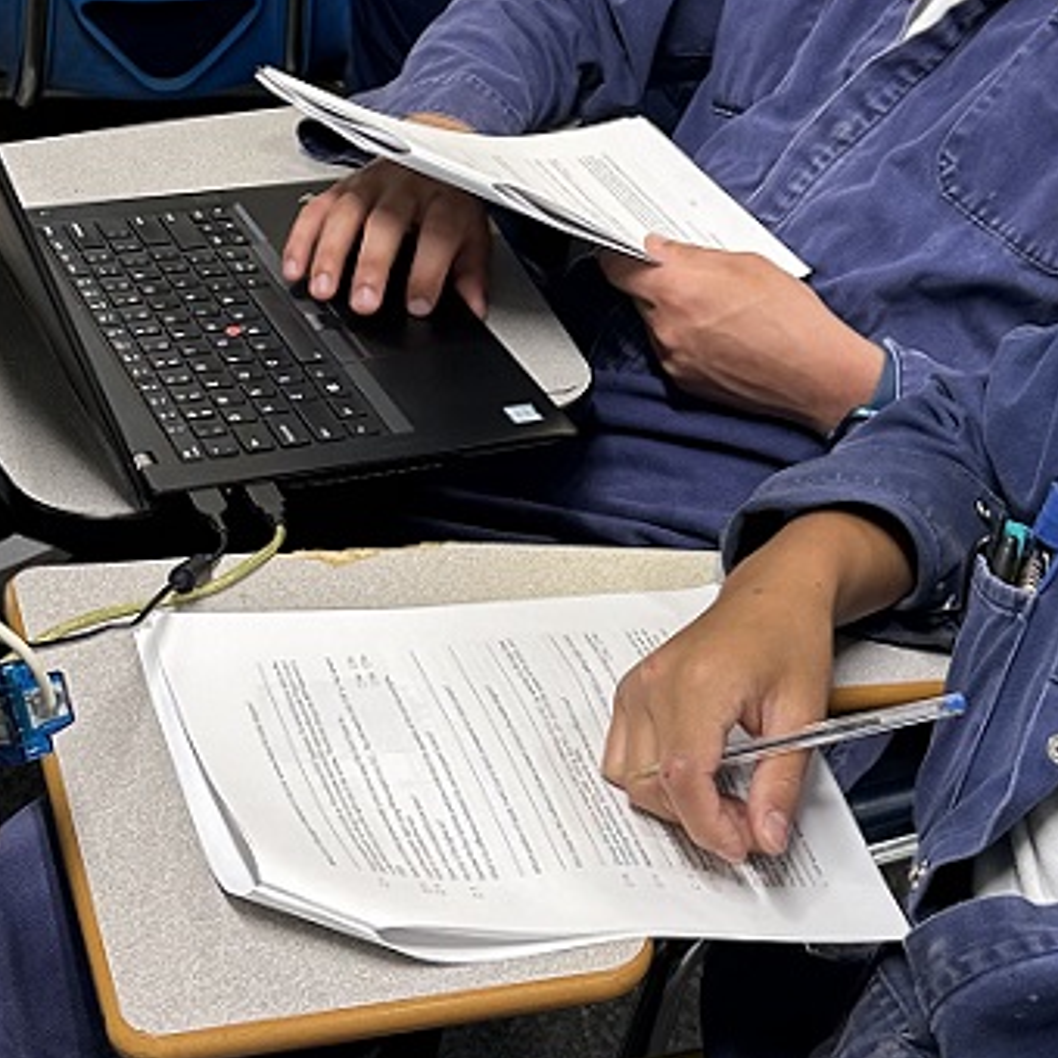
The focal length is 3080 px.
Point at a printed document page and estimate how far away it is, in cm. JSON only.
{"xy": [468, 782], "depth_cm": 110.0}
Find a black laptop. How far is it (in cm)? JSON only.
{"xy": [216, 318], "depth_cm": 136.3}
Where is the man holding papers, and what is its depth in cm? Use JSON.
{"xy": [804, 88], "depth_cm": 156.7}
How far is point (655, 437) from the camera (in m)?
1.470
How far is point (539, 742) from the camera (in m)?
1.128
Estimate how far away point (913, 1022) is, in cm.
109.6
